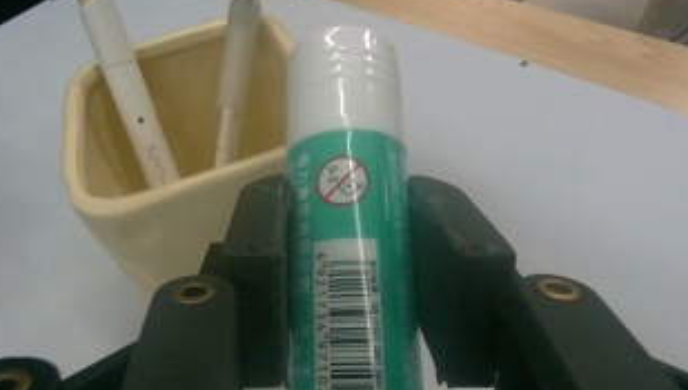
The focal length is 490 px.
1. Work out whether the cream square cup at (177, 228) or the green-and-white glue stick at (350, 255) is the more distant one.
Comparing the green-and-white glue stick at (350, 255) and the cream square cup at (177, 228), the more distant object is the cream square cup.
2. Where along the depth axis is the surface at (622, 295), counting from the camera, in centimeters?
The surface at (622, 295) sits 22.3cm from the camera.
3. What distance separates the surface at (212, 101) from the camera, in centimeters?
From where the picture was taken, the surface at (212, 101) is about 20.0cm away.
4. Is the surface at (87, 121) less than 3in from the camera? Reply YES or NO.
NO
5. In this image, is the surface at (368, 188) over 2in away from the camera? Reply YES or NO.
YES
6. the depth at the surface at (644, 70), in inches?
The estimated depth of the surface at (644, 70) from the camera is 13.8in.
